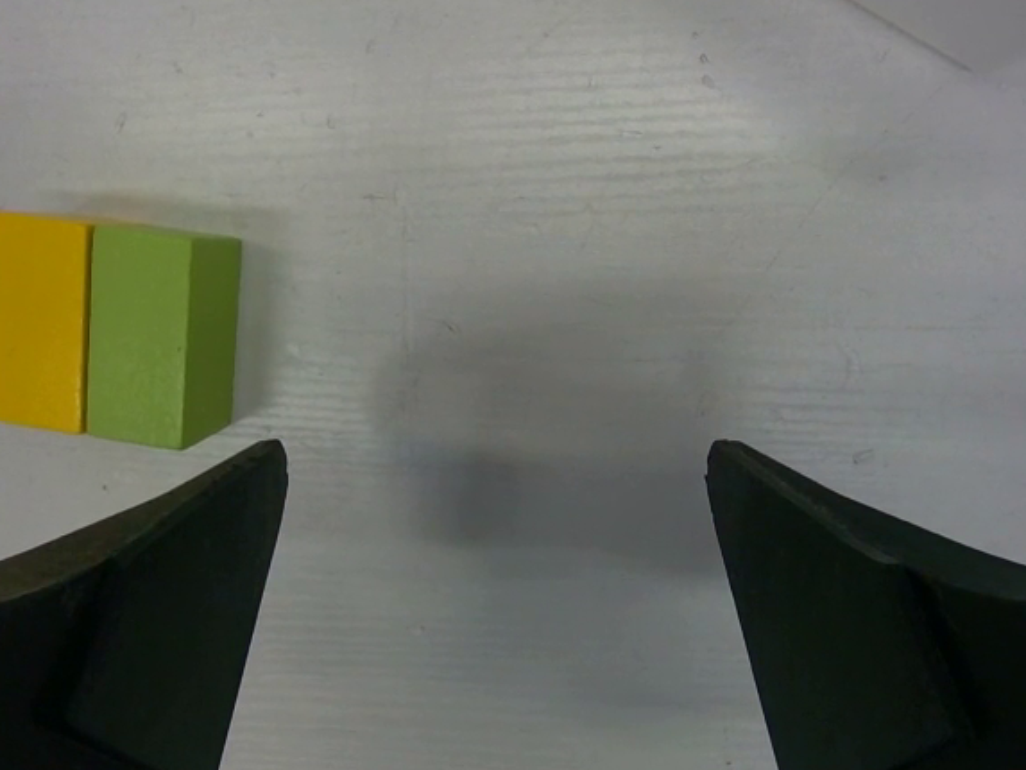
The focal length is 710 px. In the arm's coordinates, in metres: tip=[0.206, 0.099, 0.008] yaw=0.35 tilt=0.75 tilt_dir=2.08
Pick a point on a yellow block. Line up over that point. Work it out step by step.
Yellow block: pixel (40, 251)
Spot straight below the gripper: (514, 420)
Gap right in the picture ~ -0.105 m
Gap up in the picture ~ 0.040 m
Picture right, in the arm's axes = (cos(yaw), sin(yaw)) = (cos(0.35), sin(0.35)) = (0.939, 0.343)
Picture up, in the arm's axes = (-sin(yaw), cos(yaw)) = (-0.343, 0.939)
Move = gap right * picture right + gap up * picture up = -0.105 * (0.939, 0.343) + 0.040 * (-0.343, 0.939) = (-0.112, 0.002) m
Target = tip + move = (0.206, 0.099) + (-0.112, 0.002) = (0.094, 0.101) m
Distance to move = sqrt((-0.112)**2 + 0.002**2) = 0.112 m
Already lined up (within 0.02 m)? 0.112 >= 0.02, so no
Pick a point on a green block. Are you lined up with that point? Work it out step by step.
Green block: pixel (163, 285)
Spot straight below the gripper: (514, 420)
Gap right in the picture ~ -0.076 m
Gap up in the picture ~ 0.033 m
Picture right, in the arm's axes = (cos(yaw), sin(yaw)) = (cos(0.35), sin(0.35)) = (0.939, 0.343)
Picture up, in the arm's axes = (-sin(yaw), cos(yaw)) = (-0.343, 0.939)
Move = gap right * picture right + gap up * picture up = -0.076 * (0.939, 0.343) + 0.033 * (-0.343, 0.939) = (-0.083, 0.005) m
Target = tip + move = (0.206, 0.099) + (-0.083, 0.005) = (0.123, 0.104) m
Distance to move = sqrt((-0.083)**2 + 0.005**2) = 0.083 m
Lined up (within 0.02 m)? 0.083 >= 0.02, so no
